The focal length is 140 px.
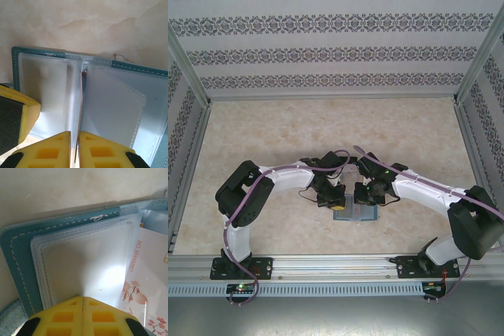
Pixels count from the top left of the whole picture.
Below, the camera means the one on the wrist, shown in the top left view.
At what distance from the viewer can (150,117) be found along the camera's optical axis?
117mm

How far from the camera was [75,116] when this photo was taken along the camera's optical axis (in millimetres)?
135

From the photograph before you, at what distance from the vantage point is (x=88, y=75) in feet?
0.398

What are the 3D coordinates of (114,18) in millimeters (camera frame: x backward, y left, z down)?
(-105, -23, -49)

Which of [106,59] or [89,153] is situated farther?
[106,59]

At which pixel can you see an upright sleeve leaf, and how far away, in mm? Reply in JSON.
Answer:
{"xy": [79, 101], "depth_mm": 128}

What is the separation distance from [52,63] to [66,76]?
18 mm

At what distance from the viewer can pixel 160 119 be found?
0.116 meters

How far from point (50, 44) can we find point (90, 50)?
3.8 cm

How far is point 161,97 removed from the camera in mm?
110

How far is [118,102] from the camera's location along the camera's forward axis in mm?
117

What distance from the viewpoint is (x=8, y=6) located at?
0.124 metres

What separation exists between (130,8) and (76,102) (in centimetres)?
8.8

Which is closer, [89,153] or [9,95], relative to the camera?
[89,153]

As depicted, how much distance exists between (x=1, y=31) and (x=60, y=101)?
94 millimetres

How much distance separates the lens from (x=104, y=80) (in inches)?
4.60

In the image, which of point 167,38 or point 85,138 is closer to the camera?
point 85,138

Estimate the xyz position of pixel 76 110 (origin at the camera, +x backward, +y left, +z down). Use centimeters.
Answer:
(-13.3, 0.8, 2.6)
